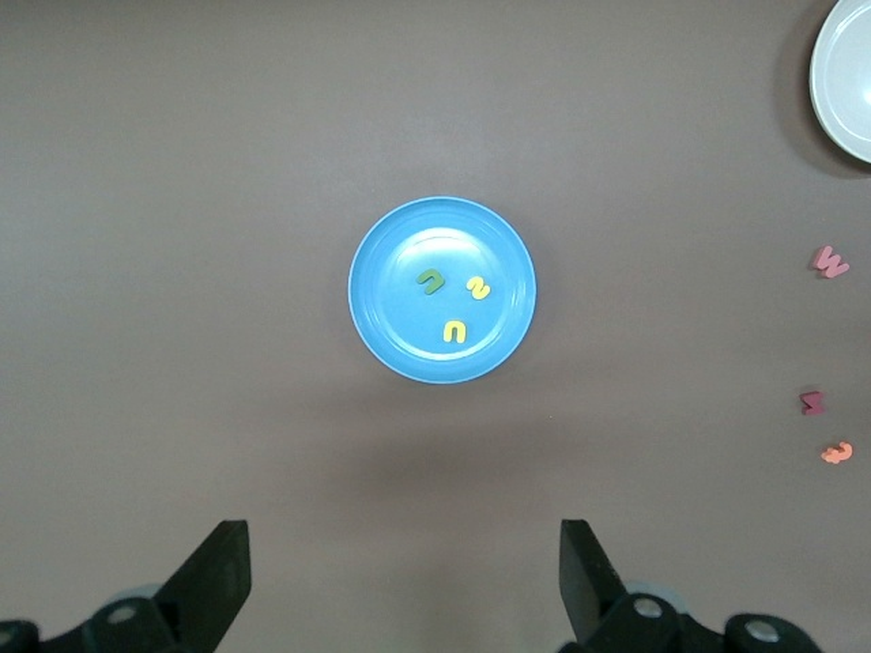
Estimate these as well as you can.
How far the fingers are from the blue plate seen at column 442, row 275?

~425mm

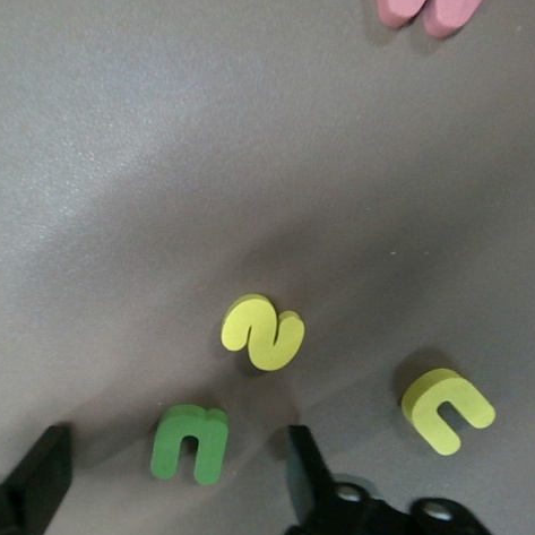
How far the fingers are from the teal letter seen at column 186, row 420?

~28mm

